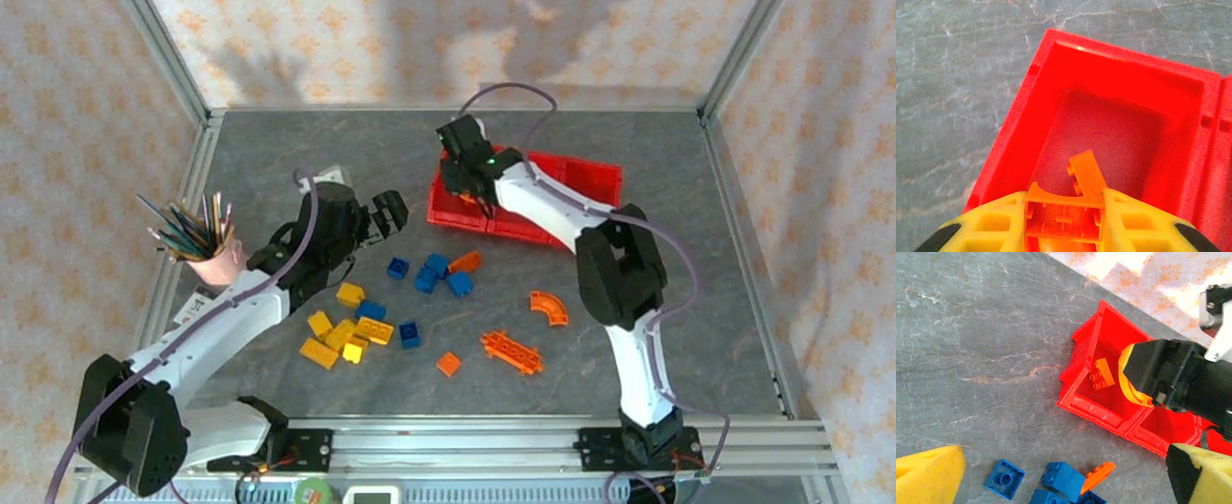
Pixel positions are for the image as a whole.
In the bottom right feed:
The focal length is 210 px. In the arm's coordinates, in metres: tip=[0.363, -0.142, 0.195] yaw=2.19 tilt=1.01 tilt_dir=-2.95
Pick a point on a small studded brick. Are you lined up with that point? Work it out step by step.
Small studded brick: pixel (1101, 374)
Going straight down, the gripper lands at: (978, 465)
Offset right in the picture ≈ 0.166 m
Offset up in the picture ≈ 0.140 m
Picture right, in the arm's axes = (cos(yaw), sin(yaw)) = (cos(2.19), sin(2.19)) = (-0.580, 0.814)
Picture up, in the arm's axes = (-sin(yaw), cos(yaw)) = (-0.814, -0.580)
Move = offset right · picture right + offset up · picture up = 0.166 · (-0.580, 0.814) + 0.140 · (-0.814, -0.580) = (-0.210, 0.054) m
New position = tip + move = (0.363, -0.142) + (-0.210, 0.054) = (0.153, -0.088) m
Distance to move = √((-0.210)² + 0.054²) = 0.217 m
Lined up (within 0.02 m)? 0.217 ≥ 0.02, so no
